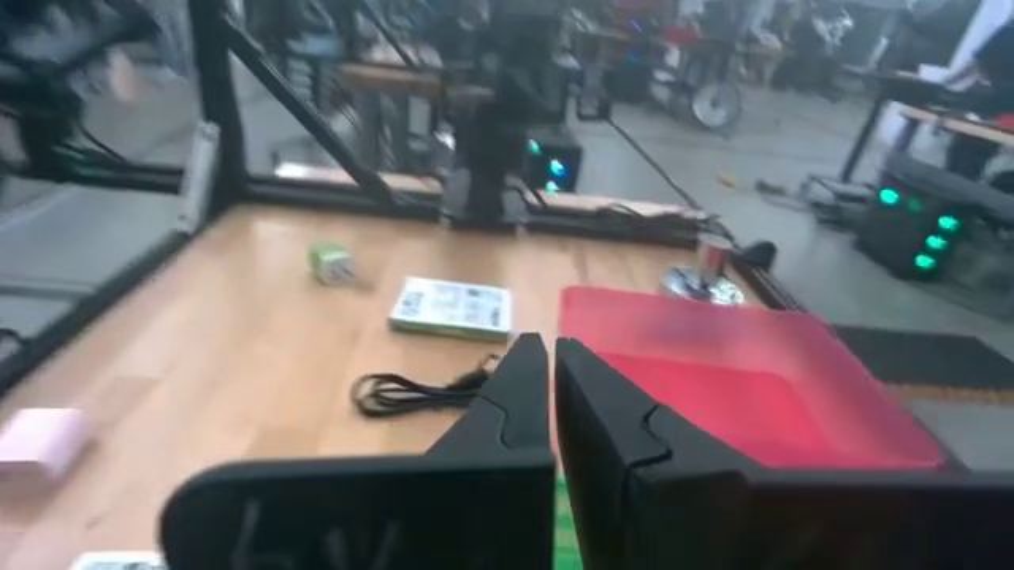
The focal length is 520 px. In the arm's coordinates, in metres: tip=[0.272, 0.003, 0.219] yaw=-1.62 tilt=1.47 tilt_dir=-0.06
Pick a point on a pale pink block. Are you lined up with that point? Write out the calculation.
Pale pink block: pixel (43, 436)
Going straight down, the gripper lands: below the image
Gap right in the image ≈ -0.274 m
Gap up in the image ≈ 0.150 m
Image right, in the arm's axes = (cos(yaw), sin(yaw)) = (cos(-1.62), sin(-1.62)) = (-0.049, -0.999)
Image up, in the arm's axes = (-sin(yaw), cos(yaw)) = (0.999, -0.049)
Move = gap right × image right + gap up × image up = -0.274 × (-0.049, -0.999) + 0.150 × (0.999, -0.049) = (0.163, 0.266) m
Target = tip + move = (0.272, 0.003) + (0.163, 0.266) = (0.435, 0.269) m
Length of the move = √(0.163² + 0.266²) = 0.312 m
Lined up (within 0.02 m)? 0.312 ≥ 0.02, so no
